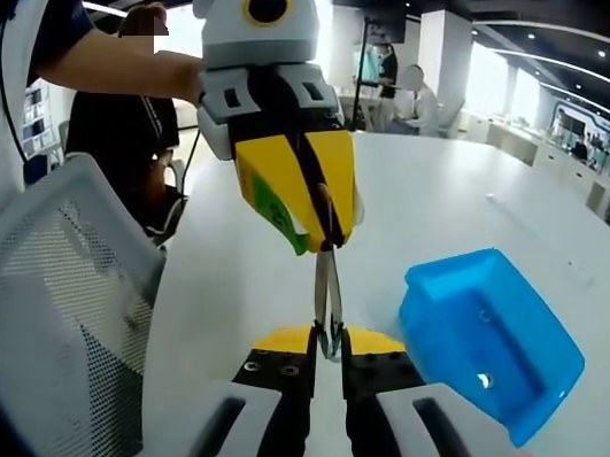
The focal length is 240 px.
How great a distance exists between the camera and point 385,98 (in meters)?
2.069

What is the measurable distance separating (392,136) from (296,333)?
808mm

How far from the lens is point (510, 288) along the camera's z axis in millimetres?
169

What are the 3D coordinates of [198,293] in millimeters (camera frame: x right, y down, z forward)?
(-108, 65, 221)

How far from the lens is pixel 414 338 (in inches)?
6.86

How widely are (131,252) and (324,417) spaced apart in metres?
0.247

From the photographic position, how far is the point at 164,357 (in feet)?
0.523

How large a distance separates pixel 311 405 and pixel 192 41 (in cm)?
438.2

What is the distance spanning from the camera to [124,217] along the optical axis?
0.215 meters

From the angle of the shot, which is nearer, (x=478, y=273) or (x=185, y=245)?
(x=478, y=273)

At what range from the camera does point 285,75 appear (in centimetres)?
12.8

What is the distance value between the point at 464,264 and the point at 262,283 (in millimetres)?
198

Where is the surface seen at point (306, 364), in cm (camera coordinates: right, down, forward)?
(-0.1, 4.9, 7.7)

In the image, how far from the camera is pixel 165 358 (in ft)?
0.521

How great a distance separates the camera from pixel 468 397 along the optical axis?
102mm

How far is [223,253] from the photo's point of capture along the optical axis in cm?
27.0

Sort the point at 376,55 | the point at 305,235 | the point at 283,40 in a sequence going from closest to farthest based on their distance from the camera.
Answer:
the point at 305,235 < the point at 283,40 < the point at 376,55

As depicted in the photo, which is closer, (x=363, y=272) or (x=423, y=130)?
(x=363, y=272)

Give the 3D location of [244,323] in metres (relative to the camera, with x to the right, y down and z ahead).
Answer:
(-0.055, 0.083, 0.198)

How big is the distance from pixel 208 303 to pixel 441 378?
0.688 feet

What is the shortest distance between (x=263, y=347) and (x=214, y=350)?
0.115 metres

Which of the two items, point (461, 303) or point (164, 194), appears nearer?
point (461, 303)

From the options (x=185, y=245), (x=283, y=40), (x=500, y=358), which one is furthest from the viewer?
(x=185, y=245)
